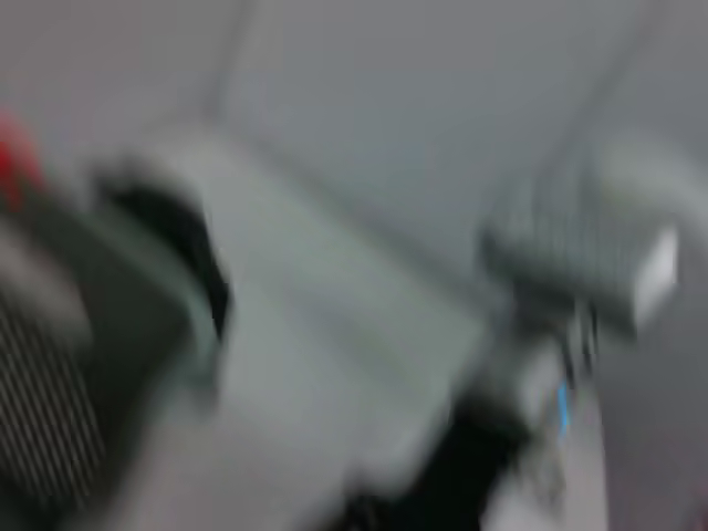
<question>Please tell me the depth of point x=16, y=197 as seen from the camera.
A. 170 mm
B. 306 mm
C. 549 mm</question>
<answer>B</answer>
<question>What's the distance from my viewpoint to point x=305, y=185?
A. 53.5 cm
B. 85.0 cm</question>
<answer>B</answer>
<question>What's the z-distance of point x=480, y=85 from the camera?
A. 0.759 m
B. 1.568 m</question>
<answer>A</answer>
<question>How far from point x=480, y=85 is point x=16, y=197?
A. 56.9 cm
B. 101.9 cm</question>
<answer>A</answer>
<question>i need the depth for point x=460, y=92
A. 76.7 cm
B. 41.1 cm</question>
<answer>A</answer>
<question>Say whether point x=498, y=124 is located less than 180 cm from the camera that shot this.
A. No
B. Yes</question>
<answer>B</answer>
